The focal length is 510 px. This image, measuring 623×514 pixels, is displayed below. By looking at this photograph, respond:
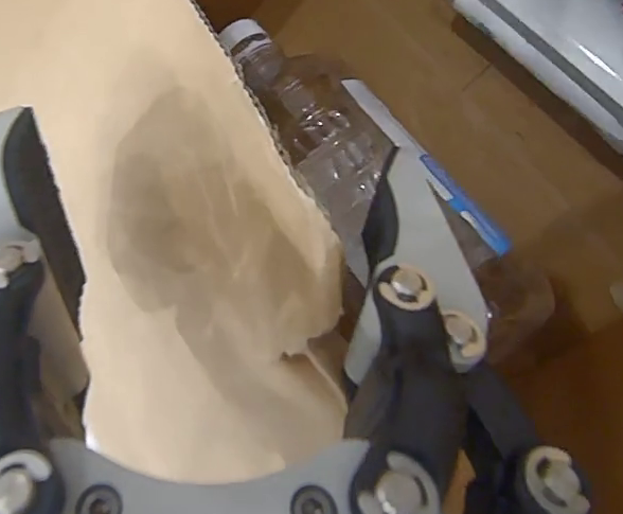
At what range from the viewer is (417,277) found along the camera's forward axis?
9.8cm

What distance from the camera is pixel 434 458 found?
0.247 feet

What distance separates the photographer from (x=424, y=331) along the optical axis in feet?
0.29

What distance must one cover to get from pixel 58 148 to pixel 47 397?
0.10m

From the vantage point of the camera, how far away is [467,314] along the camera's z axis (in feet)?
0.32

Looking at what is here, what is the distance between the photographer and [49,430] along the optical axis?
0.07 m

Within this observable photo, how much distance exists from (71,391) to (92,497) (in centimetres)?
2.9

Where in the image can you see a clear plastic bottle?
[315,119]

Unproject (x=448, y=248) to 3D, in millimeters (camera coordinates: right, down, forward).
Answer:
(27, -2, 108)

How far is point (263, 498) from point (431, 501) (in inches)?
0.77

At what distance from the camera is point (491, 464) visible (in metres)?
0.09

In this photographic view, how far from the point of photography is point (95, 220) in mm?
147

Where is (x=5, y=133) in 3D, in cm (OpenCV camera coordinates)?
(-6.3, -2.4, 9.3)

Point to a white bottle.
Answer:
[558,35]

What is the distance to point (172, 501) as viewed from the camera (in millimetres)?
64
